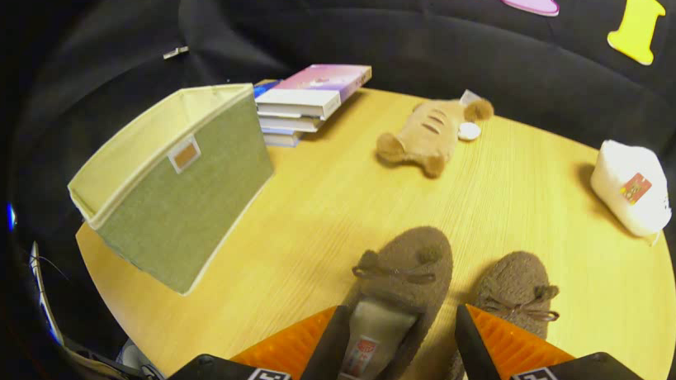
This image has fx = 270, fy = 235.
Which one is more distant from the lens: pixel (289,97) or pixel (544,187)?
Pixel (289,97).

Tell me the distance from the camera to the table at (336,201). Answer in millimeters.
386 millimetres.

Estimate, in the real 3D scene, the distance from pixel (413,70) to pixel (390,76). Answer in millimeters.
68 millimetres.

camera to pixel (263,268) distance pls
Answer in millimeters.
320 millimetres.

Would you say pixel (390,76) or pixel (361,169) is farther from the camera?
Pixel (390,76).

